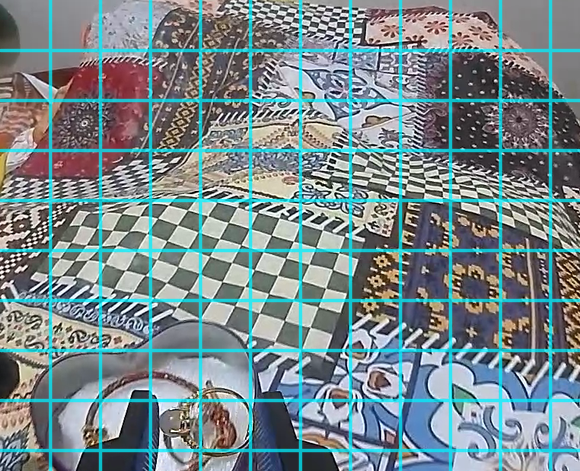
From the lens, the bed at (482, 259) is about 30.0 cm away.
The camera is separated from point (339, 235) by 30.3 cm.
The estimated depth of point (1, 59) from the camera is 153.3 cm.
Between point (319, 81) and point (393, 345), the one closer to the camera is point (393, 345).
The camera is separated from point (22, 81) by 92.7 cm.
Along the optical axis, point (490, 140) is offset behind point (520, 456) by 37.1 cm.
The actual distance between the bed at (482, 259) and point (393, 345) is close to 10.1 cm.
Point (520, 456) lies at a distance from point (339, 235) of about 17.4 cm.
